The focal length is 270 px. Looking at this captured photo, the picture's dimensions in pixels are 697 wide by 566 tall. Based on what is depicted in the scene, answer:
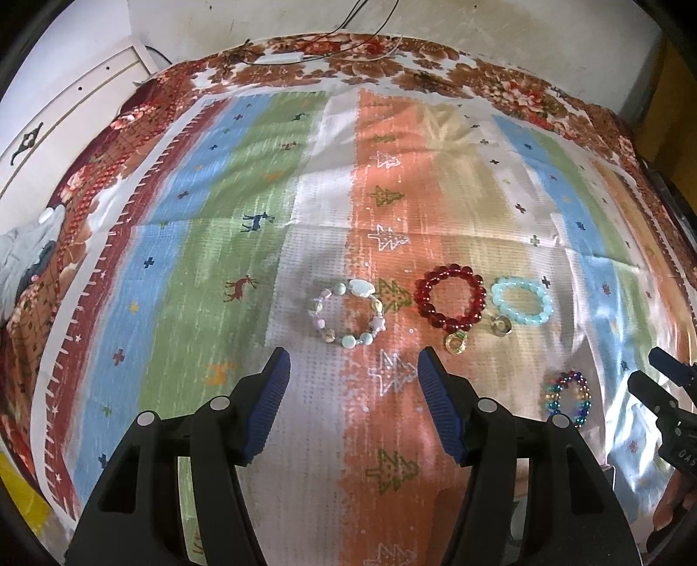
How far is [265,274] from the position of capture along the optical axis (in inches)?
9.61

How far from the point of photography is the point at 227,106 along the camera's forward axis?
17.09 inches

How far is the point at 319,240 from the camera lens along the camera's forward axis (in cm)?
26.8

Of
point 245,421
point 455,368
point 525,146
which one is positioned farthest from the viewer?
point 525,146

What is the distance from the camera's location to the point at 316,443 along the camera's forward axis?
174mm

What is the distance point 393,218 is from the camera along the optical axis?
28.8cm

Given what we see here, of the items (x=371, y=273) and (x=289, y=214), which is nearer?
(x=371, y=273)

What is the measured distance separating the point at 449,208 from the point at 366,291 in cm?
15.7

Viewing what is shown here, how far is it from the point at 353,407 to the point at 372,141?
35.9 centimetres

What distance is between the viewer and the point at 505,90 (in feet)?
1.777

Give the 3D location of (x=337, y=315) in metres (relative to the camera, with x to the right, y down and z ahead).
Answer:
(-0.014, 0.024, 0.229)

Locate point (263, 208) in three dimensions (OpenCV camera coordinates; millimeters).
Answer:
(-102, -90, 284)

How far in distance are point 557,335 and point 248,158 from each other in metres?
0.458

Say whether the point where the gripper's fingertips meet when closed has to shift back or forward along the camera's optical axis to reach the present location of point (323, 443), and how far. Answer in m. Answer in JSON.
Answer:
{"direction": "forward", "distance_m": 0.044}

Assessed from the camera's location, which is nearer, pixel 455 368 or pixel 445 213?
pixel 455 368

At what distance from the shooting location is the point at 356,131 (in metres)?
0.375

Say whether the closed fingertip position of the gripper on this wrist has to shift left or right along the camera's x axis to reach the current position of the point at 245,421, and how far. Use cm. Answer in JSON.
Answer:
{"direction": "left", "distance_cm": 3.2}

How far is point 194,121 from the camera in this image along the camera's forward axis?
410 millimetres

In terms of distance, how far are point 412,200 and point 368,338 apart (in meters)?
0.180

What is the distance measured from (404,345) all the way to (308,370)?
0.271 feet

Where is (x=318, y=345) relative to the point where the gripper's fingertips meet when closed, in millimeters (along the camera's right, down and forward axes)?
(-28, 13, 83)

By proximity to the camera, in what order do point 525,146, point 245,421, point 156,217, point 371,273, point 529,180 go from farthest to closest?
1. point 525,146
2. point 529,180
3. point 156,217
4. point 371,273
5. point 245,421

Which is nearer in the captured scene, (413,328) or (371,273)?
(413,328)

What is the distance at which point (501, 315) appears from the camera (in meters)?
0.235

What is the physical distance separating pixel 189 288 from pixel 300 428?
0.566 ft

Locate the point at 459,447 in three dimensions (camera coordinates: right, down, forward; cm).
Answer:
(3.0, 4.5, 6.2)

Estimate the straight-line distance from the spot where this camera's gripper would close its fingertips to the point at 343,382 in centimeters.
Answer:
8.0
